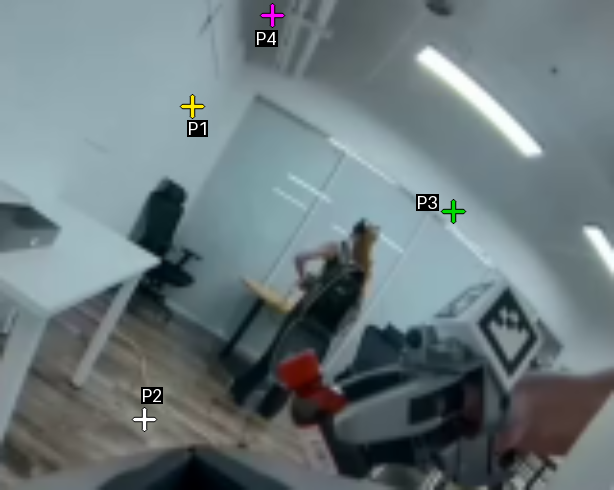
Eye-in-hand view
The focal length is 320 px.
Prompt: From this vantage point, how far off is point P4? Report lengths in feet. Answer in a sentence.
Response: Its depth is about 8.8 ft.

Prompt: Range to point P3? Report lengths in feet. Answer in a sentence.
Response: It's roughly 11.1 ft from the lens.

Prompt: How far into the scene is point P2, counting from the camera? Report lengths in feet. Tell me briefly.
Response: 4.2 ft from the camera.

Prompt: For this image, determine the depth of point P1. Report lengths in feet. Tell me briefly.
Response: Roughly 7.2 ft.

